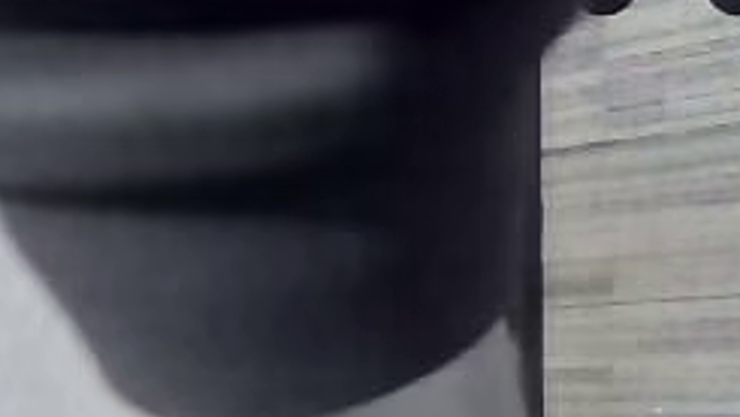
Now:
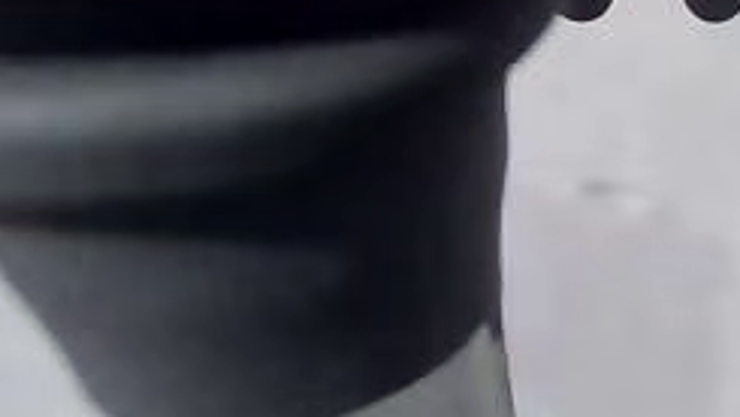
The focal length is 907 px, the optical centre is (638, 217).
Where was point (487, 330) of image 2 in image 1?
on the gripper
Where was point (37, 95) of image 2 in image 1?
on the gripper
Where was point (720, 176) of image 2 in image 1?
hidden
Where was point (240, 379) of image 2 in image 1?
on the gripper
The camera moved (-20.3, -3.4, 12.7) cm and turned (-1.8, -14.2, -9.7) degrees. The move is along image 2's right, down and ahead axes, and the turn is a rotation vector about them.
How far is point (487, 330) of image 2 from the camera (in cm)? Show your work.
Same point in image 1: it moves with the camera, so can't triangulate
Depth by eye ≈ 7.3 cm
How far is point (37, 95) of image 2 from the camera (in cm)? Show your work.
Same point in image 1: it moves with the camera, so can't triangulate
Depth by eye ≈ 4.9 cm
